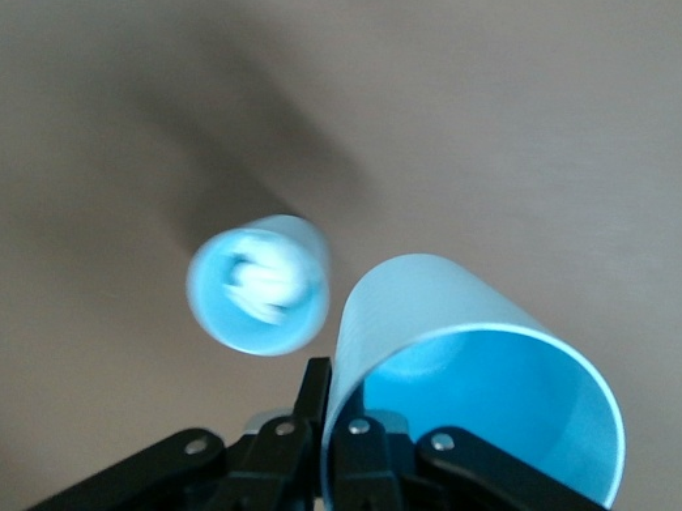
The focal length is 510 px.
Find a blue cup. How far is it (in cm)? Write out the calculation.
Position in the image: (256, 282)
Opposite edges: (258, 221), (258, 354)
Apparent size = 354 - 221 = 133 px
Physical size ≈ 7.7 cm
Depth = focal length * physical size / apparent size = 510 * 7.7 / 133 = 29.5 cm
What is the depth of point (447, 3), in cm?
32.5
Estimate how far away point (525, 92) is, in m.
0.33
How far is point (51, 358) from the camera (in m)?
0.39
